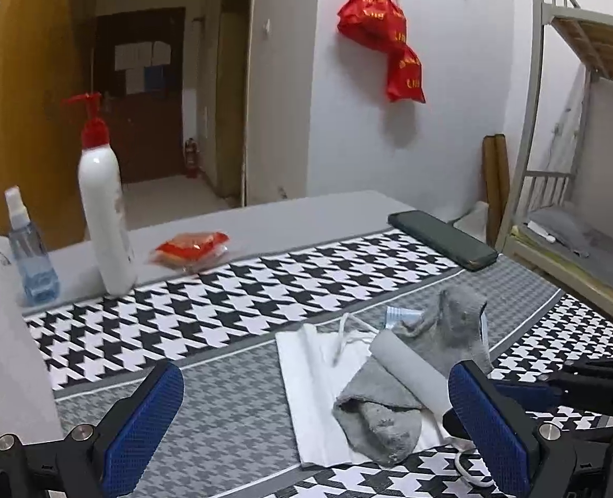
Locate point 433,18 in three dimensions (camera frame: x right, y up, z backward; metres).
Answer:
(0.657, 1.241, -1.290)

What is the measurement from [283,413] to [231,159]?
2699 millimetres

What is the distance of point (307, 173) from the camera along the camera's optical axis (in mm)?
1387

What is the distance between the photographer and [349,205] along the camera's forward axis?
1.766 ft

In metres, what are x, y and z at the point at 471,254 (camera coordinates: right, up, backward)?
(0.211, -0.004, -0.377)

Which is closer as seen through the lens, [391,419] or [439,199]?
[391,419]

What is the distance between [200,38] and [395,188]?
2.74 m

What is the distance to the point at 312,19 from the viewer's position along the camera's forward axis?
110.2 centimetres

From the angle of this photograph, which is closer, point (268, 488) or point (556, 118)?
point (268, 488)

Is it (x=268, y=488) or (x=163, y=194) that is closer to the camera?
(x=268, y=488)

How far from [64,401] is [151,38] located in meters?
3.83

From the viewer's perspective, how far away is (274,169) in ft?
5.57

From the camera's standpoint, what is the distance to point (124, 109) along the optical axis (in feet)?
9.57

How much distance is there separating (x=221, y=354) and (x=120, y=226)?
0.518 ft

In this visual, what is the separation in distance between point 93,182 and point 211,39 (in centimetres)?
296.9

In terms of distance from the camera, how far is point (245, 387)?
0.676 ft

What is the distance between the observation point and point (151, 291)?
299 mm

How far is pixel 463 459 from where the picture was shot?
0.15 meters

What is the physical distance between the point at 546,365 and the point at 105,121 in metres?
3.90

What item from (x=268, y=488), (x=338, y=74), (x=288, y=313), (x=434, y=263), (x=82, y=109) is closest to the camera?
(x=268, y=488)

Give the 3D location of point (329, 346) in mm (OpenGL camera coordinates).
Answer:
(18, -76, -245)

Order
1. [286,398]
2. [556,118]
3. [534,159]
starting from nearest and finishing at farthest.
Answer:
[286,398] < [556,118] < [534,159]

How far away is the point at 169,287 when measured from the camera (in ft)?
1.01
